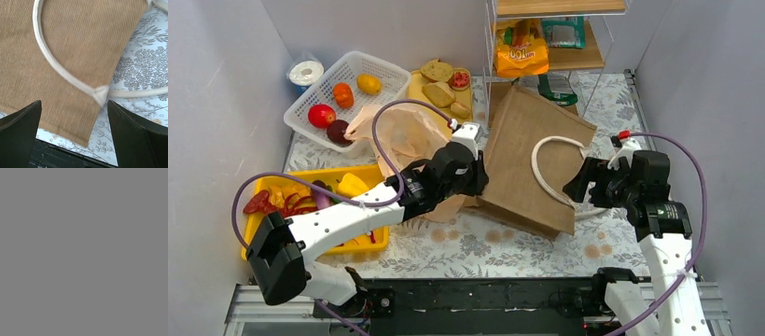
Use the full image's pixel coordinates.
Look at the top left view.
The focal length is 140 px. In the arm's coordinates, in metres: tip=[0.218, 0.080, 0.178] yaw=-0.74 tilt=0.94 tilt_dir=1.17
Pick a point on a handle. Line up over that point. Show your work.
Handle: at (60, 70)
Going straight down, the gripper lands at: (94, 97)
Gap right in the picture ~ -0.048 m
Gap up in the picture ~ 0.043 m
Picture right, in the arm's axes = (cos(yaw), sin(yaw)) = (cos(-0.74), sin(-0.74)) = (0.738, -0.674)
Picture up, in the arm's axes = (-sin(yaw), cos(yaw)) = (0.674, 0.738)
Move = gap right * picture right + gap up * picture up = -0.048 * (0.738, -0.674) + 0.043 * (0.674, 0.738) = (-0.006, 0.064) m
Goal = tip + move = (0.218, 0.080) + (-0.006, 0.064) = (0.212, 0.144) m
Length of the move = sqrt((-0.006)**2 + 0.064**2) = 0.064 m
Already lined up (within 0.02 m)? 0.064 >= 0.02, so no
